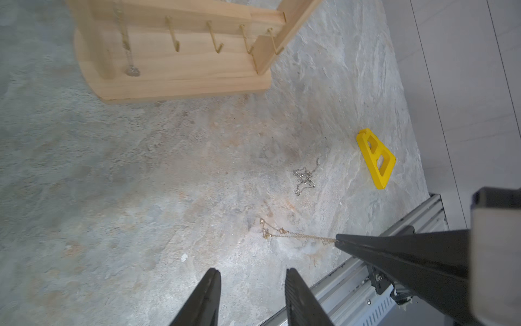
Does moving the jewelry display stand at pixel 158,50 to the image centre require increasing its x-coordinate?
Yes
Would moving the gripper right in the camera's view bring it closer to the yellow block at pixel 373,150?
Yes
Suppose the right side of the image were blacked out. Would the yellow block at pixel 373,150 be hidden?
Yes
